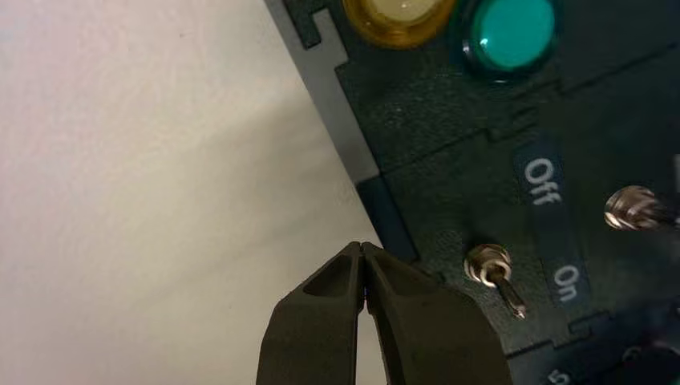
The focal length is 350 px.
> what is distance of the point at 80,119 to the camera
Use millimetres. Reply in plain English.
Looks like 201 millimetres.
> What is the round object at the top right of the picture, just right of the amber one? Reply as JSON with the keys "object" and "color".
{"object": "push button", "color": "green"}
> Does the point at 67,36 or the point at 44,213 sit farther from the camera? Reply in plain English.
The farther one is the point at 44,213.
> please estimate depth for the point at 228,143
Use millimetres. Reply in plain English.
About 206 millimetres.
> Estimate the distance from the camera to the toggle switch at 491,269. Use millimetres. Reply in plain English.
Its depth is about 135 millimetres.
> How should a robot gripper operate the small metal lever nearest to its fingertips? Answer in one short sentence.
Push gently on the side of the lever's tip so it flips over, without pulling or twisting it.
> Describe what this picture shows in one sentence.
A dark gripper points toward the edge of a black control panel with colored round buttons and metal switches, lying on a pale surface.
